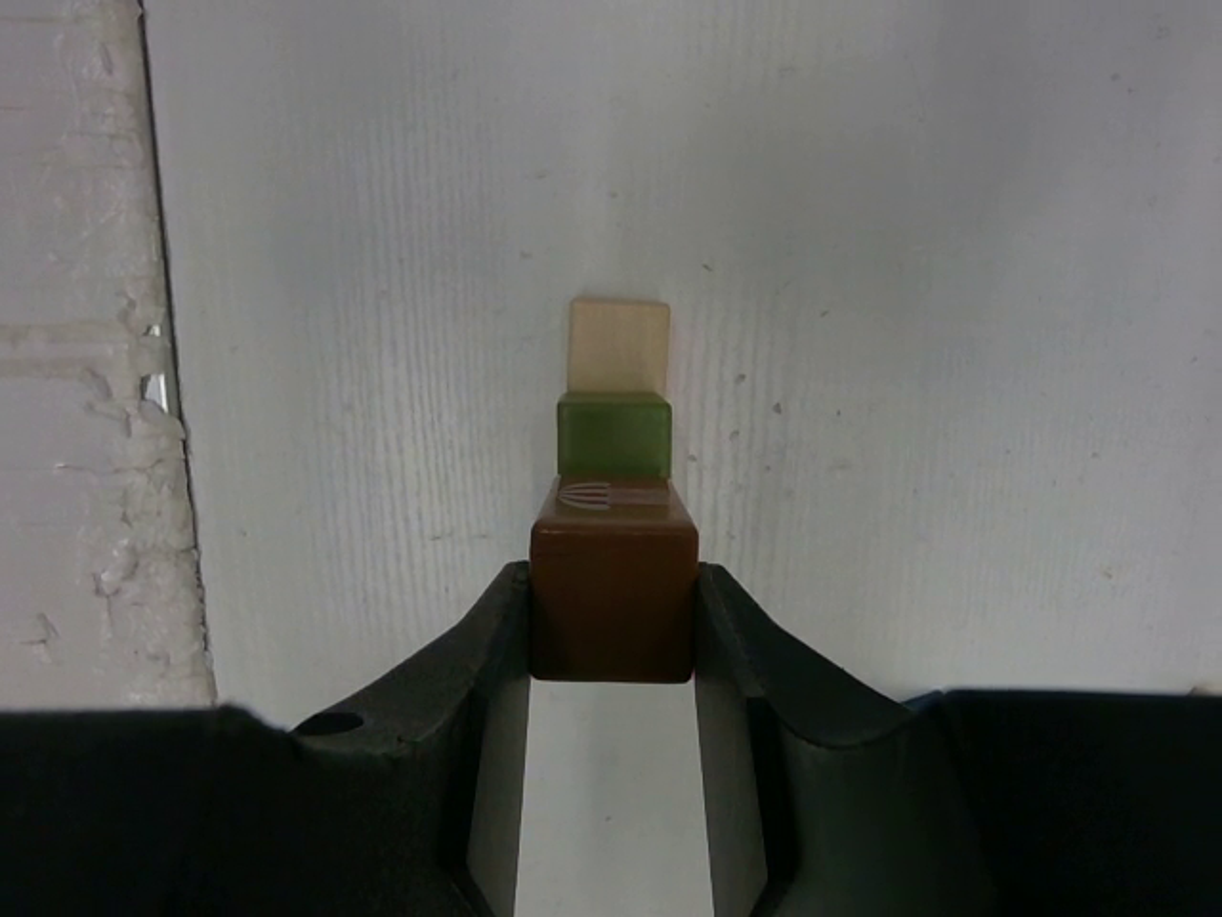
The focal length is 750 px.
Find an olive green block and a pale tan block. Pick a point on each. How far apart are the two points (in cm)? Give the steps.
Olive green block: pixel (613, 436), depth ≈ 19.0 cm
Pale tan block: pixel (619, 346), depth ≈ 22.1 cm
Gap across the image ≈ 2.8 cm
Depth gap = 22.1 - 19.0 = 3.1 cm
Distance = sqrt(gap across the image^2 + depth gap^2) = sqrt(2.8^2 + 3.1^2) = 4.2 cm
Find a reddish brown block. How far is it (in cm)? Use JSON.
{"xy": [611, 574], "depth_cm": 13.2}
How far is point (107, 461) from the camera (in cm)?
22.3
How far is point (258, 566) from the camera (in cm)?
23.6
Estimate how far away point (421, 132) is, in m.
0.217
